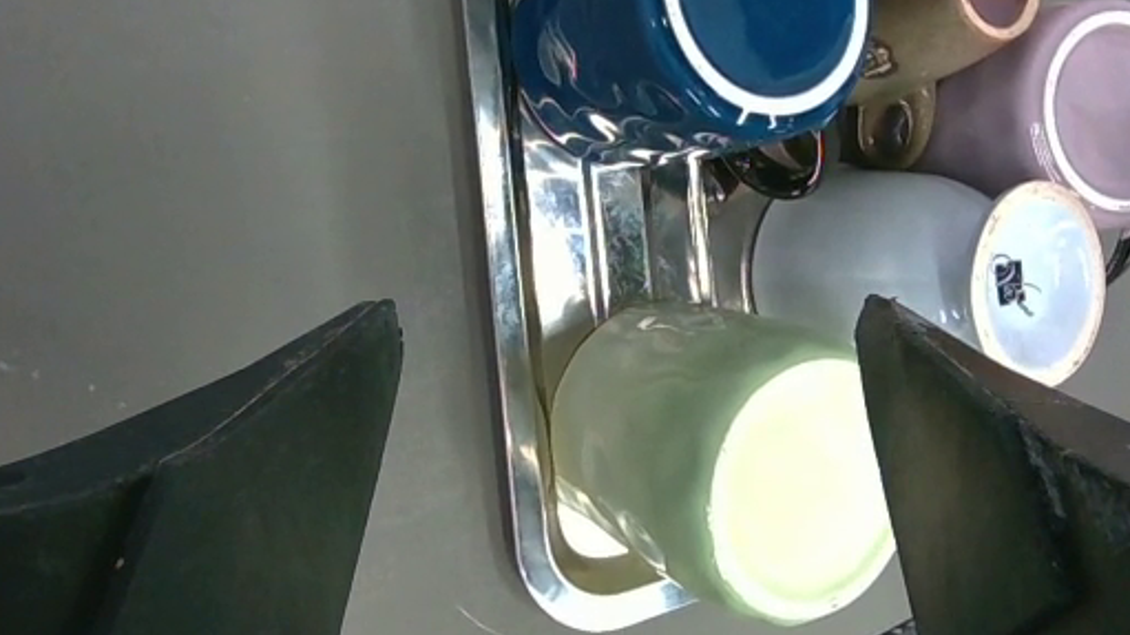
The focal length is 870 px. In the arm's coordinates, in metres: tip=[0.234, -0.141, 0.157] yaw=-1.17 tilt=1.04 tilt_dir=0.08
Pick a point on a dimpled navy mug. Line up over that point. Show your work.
Dimpled navy mug: at (693, 21)
Where the gripper would land: (418, 306)
Gap right in the image ≈ 0.049 m
Gap up in the image ≈ 0.076 m
Image right, in the arm's axes = (cos(yaw), sin(yaw)) = (cos(-1.17), sin(-1.17)) = (0.390, -0.921)
Image up, in the arm's axes = (-sin(yaw), cos(yaw)) = (0.921, 0.390)
Move = gap right × image right + gap up × image up = 0.049 × (0.390, -0.921) + 0.076 × (0.921, 0.390) = (0.089, -0.015) m
New position = tip + move = (0.234, -0.141) + (0.089, -0.015) = (0.323, -0.156) m
Distance to move = √(0.089² + (-0.015)²) = 0.090 m
Lined up already (within 0.02 m)? 0.090 ≥ 0.02, so no
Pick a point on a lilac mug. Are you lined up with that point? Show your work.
Lilac mug: at (1086, 105)
Where the gripper would land: (418, 306)
Gap right in the image ≈ 0.208 m
Gap up in the image ≈ 0.069 m
Image right, in the arm's axes = (cos(yaw), sin(yaw)) = (cos(-1.17), sin(-1.17)) = (0.390, -0.921)
Image up, in the arm's axes = (-sin(yaw), cos(yaw)) = (0.921, 0.390)
Move = gap right × image right + gap up × image up = 0.208 × (0.390, -0.921) + 0.069 × (0.921, 0.390) = (0.145, -0.165) m
New position = tip + move = (0.234, -0.141) + (0.145, -0.165) = (0.379, -0.306) m
Distance to move = √(0.145² + (-0.165)²) = 0.220 m
Lined up (within 0.02 m)? 0.220 ≥ 0.02, so no
